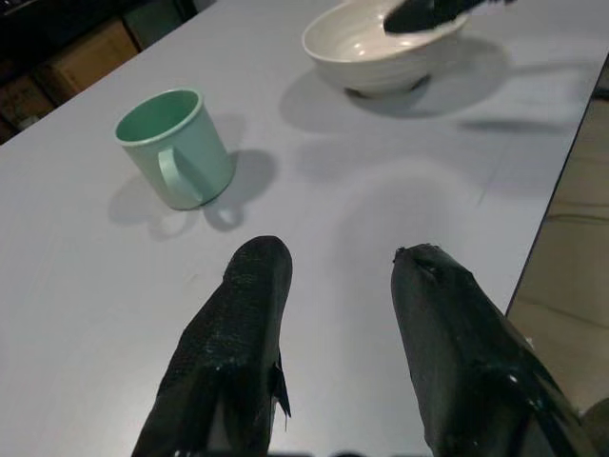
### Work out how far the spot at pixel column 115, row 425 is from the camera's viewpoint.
Approximately 24.0 cm.

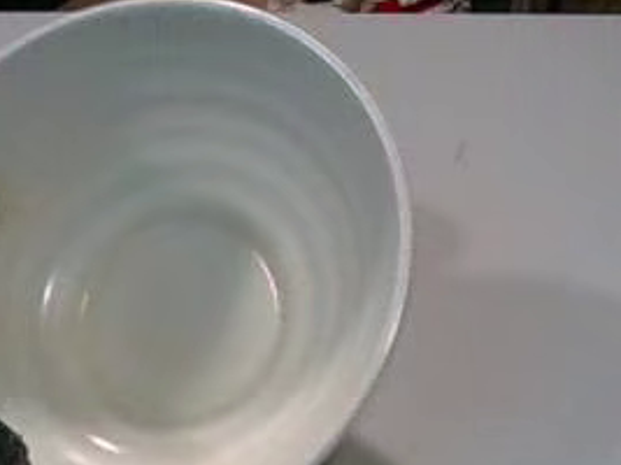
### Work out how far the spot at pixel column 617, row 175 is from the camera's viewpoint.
Approximately 43.8 cm.

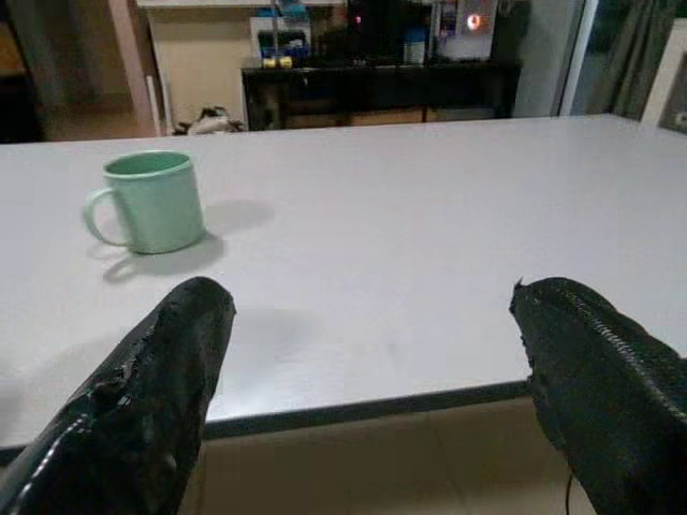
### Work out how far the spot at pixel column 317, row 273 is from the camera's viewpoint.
Approximately 37.1 cm.

